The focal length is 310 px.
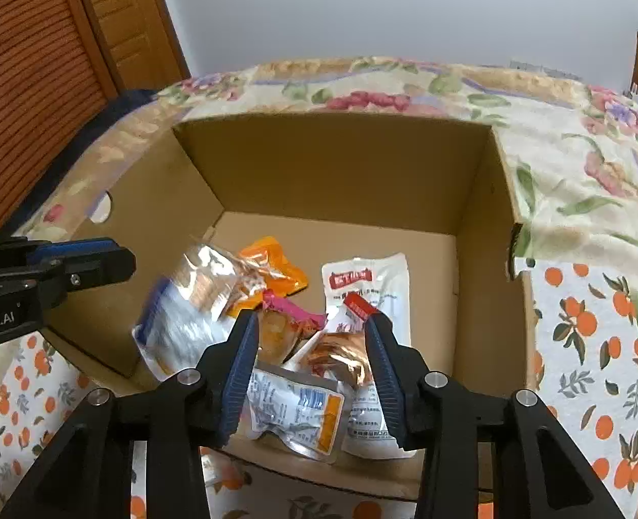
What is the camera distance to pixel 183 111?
2.155 ft

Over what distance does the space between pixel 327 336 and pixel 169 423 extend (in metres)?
0.155

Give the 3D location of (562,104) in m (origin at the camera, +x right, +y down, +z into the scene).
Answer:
(0.555, -0.334, 0.478)

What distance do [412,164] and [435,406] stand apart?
21.6cm

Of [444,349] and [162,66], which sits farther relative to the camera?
[162,66]

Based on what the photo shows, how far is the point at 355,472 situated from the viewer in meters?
0.172

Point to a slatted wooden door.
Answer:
[14,69]

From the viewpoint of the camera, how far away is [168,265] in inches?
11.59

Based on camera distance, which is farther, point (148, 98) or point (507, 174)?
point (148, 98)

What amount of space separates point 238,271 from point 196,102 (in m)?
0.633

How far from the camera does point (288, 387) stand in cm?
19.7

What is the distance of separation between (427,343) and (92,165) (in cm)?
65.3

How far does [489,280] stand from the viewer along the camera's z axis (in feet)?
0.550

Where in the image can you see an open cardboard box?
[345, 166]

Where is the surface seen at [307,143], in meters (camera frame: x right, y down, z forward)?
(-0.010, -0.102, 0.261)

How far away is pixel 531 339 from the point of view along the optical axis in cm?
10.1

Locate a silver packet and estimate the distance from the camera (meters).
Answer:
(177, 329), 0.207 meters

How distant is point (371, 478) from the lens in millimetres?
168

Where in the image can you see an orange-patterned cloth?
(594,359)

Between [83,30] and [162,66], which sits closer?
[83,30]

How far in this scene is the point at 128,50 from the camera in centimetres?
110.0

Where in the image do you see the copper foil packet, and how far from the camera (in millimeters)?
(340, 357), 194 millimeters
